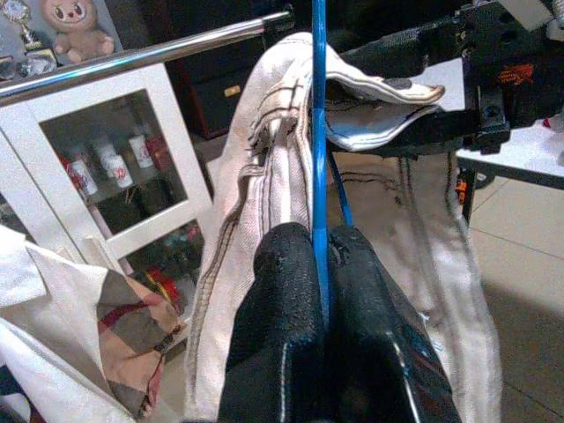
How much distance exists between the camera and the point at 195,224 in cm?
100.7

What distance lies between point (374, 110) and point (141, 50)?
0.375 metres

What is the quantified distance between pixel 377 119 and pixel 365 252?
0.087m

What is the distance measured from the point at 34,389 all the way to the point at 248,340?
0.383 metres

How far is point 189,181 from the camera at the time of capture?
3.098 feet

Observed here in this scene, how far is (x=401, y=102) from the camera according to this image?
0.471ft

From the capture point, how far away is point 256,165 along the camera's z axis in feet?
0.468

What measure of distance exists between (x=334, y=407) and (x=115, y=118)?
35.24 inches

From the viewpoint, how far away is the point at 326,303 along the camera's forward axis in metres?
0.075

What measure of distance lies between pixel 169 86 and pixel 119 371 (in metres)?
0.657

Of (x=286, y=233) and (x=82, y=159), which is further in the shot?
(x=82, y=159)

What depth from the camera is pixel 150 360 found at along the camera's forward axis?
1.409 ft

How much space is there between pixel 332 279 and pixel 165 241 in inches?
38.95

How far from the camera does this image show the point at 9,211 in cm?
75.5

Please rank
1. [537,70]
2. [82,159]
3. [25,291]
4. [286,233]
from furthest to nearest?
[82,159] > [25,291] > [537,70] > [286,233]

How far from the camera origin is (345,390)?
62 millimetres

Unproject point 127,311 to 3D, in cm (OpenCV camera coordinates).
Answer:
(-17.4, 10.8, 38.7)

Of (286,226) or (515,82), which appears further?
(515,82)

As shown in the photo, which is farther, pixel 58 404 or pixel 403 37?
pixel 58 404

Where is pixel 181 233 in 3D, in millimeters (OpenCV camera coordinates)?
(-296, 58, 1011)

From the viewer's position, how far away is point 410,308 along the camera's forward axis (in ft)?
0.218

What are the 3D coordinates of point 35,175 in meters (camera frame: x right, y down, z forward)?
(-0.519, -0.077, 0.730)

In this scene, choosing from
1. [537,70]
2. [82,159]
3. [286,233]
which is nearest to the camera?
[286,233]
